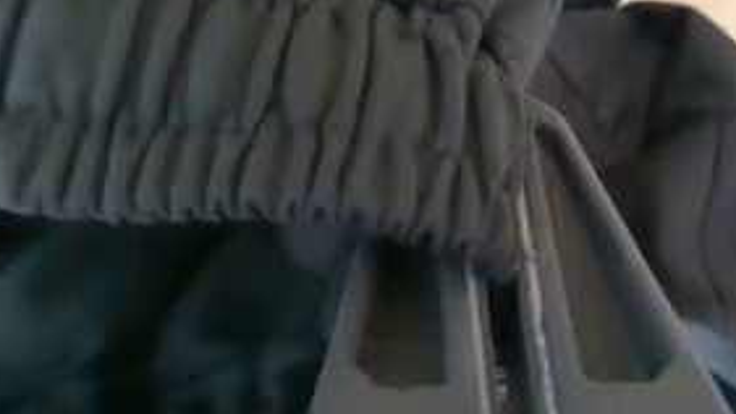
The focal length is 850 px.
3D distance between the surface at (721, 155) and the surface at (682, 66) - 0.066 m
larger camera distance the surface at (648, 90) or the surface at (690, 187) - the surface at (648, 90)
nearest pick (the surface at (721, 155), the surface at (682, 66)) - the surface at (721, 155)
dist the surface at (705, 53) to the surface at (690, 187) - 0.084 m
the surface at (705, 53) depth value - 0.355 m
